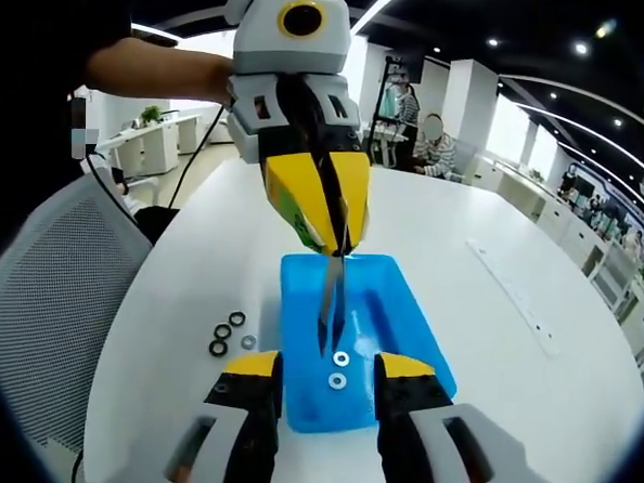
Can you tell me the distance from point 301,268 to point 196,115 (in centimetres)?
425.8

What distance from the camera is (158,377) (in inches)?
5.65

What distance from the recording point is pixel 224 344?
18.9cm

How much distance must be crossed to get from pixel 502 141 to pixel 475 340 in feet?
17.468

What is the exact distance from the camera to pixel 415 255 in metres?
0.350

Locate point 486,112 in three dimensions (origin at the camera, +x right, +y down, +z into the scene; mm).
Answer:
(2954, -2436, 2891)

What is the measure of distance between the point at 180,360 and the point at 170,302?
0.256ft

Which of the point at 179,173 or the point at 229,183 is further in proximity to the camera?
the point at 179,173

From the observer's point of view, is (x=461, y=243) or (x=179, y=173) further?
(x=179, y=173)

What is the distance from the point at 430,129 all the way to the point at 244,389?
2331mm

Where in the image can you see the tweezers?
(327,296)

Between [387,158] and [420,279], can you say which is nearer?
[420,279]

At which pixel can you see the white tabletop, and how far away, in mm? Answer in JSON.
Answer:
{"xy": [177, 313], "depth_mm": 208}

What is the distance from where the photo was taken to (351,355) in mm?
197

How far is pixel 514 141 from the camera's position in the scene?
3.358 metres

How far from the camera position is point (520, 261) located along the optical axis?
380 millimetres

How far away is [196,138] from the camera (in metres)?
3.250

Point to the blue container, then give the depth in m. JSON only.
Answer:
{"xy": [400, 313], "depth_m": 0.211}

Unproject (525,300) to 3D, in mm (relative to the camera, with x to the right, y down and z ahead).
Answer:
(358, 100, 275)

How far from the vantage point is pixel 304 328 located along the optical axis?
21.8cm
